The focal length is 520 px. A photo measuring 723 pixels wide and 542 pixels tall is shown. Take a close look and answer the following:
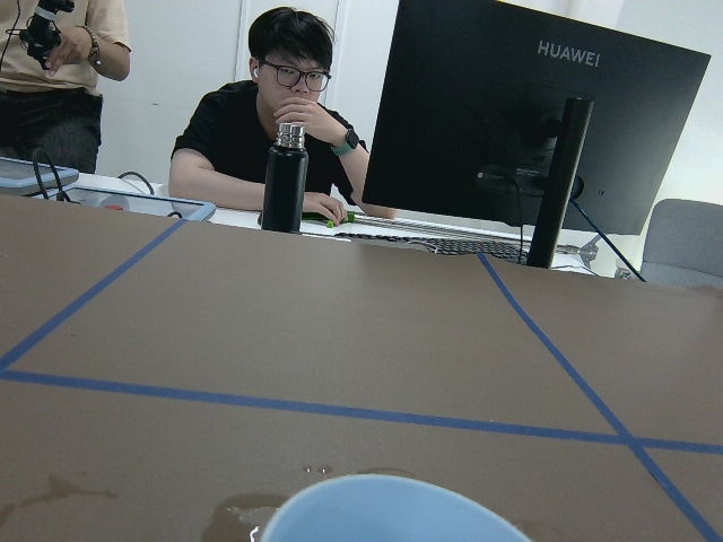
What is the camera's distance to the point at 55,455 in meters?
0.253

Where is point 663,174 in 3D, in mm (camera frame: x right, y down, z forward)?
(531, -167, 916)

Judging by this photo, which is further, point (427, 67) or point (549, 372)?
point (427, 67)

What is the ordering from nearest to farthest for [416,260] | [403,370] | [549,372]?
[403,370] → [549,372] → [416,260]

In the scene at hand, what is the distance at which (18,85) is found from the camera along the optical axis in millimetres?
1540

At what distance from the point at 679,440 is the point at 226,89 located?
1269mm

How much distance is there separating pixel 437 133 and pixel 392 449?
582mm

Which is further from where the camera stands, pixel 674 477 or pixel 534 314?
pixel 534 314

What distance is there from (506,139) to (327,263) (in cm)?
38.6

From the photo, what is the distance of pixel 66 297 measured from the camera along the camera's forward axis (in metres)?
0.415

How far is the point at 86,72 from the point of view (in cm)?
162.4

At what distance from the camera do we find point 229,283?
496mm

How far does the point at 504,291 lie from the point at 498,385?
0.230 metres

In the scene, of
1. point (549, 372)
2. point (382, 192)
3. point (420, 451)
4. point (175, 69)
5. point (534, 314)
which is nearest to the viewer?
point (420, 451)

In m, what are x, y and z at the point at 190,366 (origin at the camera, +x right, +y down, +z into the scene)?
(-0.114, 0.065, 0.347)

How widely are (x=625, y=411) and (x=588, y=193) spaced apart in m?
0.579

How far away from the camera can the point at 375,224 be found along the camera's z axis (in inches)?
49.12

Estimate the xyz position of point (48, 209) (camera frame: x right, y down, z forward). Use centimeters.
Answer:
(-38.2, -7.3, 63.3)

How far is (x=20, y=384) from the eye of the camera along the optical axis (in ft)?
0.990

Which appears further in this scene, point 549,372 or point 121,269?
point 121,269

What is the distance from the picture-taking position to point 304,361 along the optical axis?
0.377 m

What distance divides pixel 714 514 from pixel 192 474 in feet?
0.923

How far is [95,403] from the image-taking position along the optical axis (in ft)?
0.969
